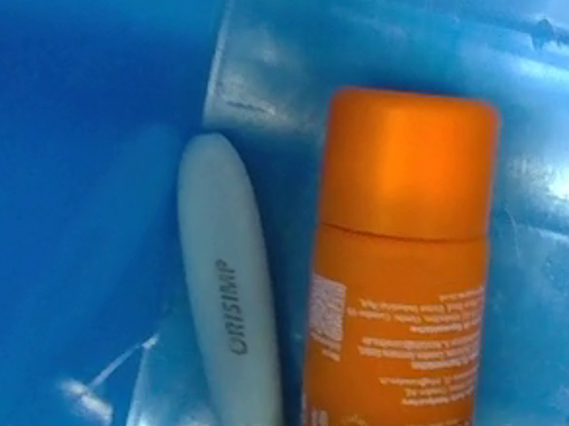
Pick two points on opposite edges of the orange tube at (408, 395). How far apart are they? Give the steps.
Real size ≈ 2.8 cm
Endpoints: (306, 387), (470, 400)
Size in the image = √((470 - 306)² + (400 - 387)²) = 165 px
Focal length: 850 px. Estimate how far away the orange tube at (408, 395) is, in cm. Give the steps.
Distance from the camera = focal length · real size / size in the image = 850 · 2.8 / 165 = 14.4 cm
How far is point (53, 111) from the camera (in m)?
0.097
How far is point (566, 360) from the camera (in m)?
0.165
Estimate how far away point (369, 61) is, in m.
0.156
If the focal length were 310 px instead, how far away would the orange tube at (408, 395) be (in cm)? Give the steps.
Distance from the camera = focal length · real size / size in the image = 310 · 2.8 / 165 = 5.3 cm
